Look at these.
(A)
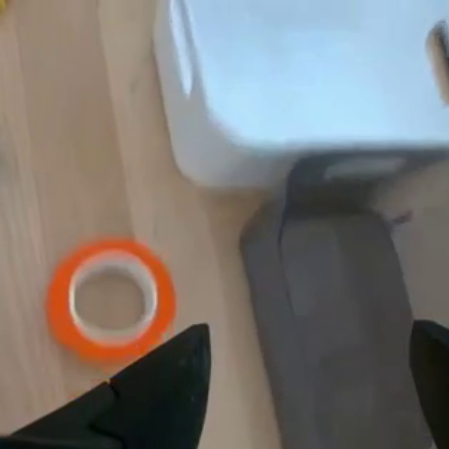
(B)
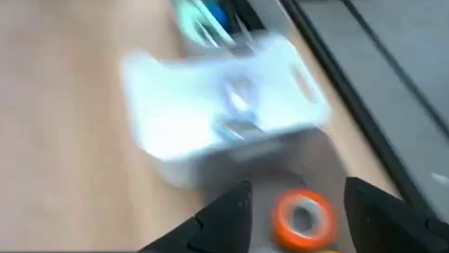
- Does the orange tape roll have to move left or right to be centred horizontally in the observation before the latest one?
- right
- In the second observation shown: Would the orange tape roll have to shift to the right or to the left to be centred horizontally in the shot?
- left
